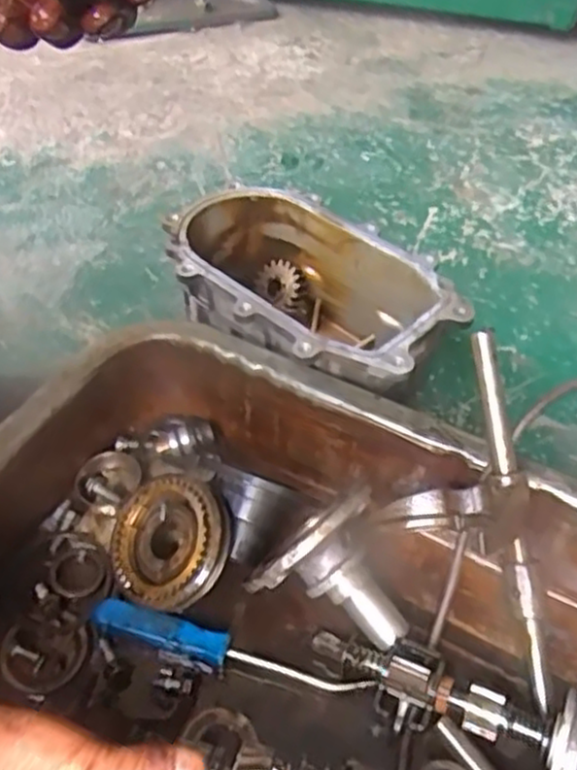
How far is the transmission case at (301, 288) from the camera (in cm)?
67.0
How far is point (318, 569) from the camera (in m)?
0.453
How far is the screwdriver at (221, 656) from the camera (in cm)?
49.2
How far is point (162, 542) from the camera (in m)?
0.514
